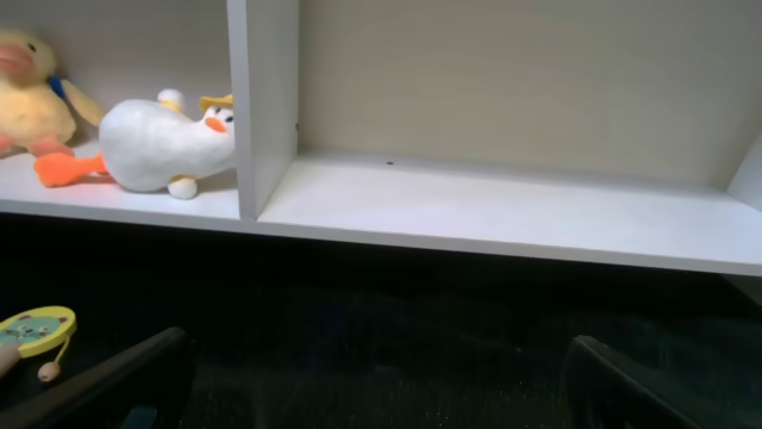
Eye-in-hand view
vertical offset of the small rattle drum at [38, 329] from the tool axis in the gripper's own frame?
13cm down
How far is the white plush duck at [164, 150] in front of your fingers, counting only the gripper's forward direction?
21cm
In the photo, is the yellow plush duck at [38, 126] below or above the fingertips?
Above
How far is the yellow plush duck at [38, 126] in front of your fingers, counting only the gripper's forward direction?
28cm
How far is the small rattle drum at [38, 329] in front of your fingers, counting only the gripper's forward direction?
13cm
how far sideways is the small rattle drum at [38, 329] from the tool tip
25cm to the left
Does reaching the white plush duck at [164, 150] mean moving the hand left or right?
Left
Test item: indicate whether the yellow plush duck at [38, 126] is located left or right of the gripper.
Left
